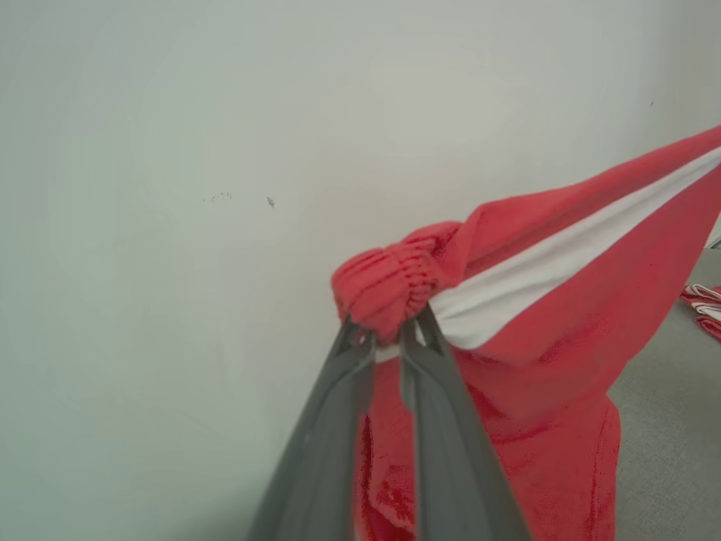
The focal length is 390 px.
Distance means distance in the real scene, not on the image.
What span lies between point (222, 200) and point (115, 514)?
0.29 meters

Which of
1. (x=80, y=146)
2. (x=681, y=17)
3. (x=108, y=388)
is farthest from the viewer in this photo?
(x=681, y=17)

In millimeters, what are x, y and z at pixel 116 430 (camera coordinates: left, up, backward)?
(185, -121, -303)

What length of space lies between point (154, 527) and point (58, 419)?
161mm

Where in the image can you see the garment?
(573, 301)

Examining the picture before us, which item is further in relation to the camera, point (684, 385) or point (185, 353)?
point (684, 385)

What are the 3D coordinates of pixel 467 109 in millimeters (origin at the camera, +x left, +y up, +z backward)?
(-90, 136, -317)

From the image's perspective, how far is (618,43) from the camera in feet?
1.21

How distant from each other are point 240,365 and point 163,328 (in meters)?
0.07

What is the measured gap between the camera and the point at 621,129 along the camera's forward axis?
42.9 cm

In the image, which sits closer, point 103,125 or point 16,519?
point 103,125

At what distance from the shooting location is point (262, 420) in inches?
14.49

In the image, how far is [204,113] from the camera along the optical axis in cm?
23.4

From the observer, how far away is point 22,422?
26.9 centimetres

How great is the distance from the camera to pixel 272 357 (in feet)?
1.11

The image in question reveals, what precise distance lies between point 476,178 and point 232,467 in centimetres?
35.9

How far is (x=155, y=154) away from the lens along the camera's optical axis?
234 mm

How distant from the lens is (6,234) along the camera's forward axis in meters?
0.22
